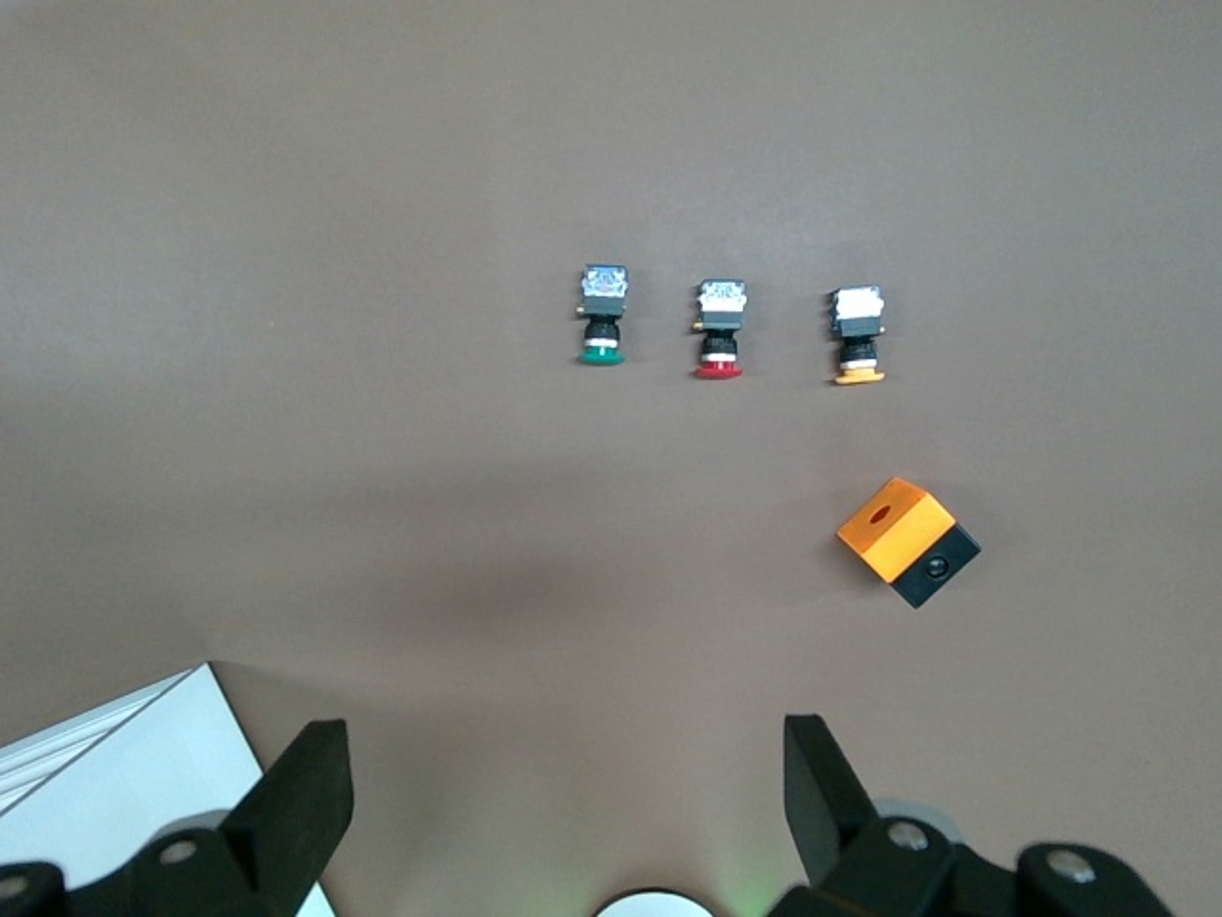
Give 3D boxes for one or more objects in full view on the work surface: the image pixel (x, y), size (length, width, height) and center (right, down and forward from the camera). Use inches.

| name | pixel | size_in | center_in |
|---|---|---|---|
| orange and black block | [904, 533] | [2.9, 2.8, 3.0] | [9.6, 2.5, 24.2] |
| small toy figure | [720, 302] | [3.2, 1.4, 1.2] | [3.5, -4.2, 24.2] |
| small toy figure | [604, 285] | [3.1, 1.4, 1.1] | [-0.3, -4.7, 24.3] |
| small toy figure | [856, 319] | [3.1, 1.5, 1.1] | [8.0, -4.0, 24.2] |

